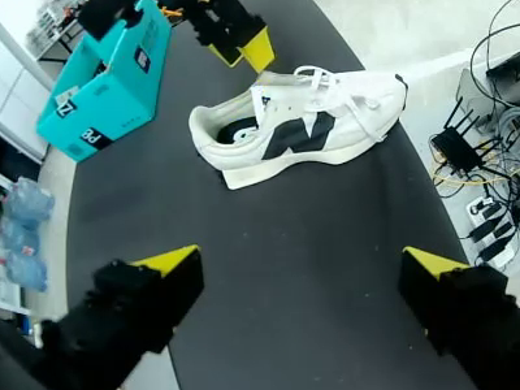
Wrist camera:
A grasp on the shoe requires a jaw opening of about 12 centimeters.
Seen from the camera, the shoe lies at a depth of 32 centimeters.
